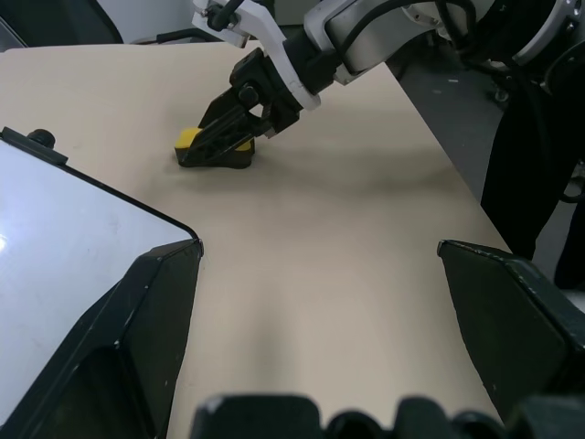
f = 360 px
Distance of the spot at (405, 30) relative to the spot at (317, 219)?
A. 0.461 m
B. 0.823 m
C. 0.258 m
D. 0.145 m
D
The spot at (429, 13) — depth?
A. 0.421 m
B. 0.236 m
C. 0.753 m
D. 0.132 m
B
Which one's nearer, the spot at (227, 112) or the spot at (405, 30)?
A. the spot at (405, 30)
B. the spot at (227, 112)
A
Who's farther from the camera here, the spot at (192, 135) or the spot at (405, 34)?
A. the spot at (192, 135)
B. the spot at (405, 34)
A
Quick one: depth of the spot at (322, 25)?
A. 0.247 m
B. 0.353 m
A
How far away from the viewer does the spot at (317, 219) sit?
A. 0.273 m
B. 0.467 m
A
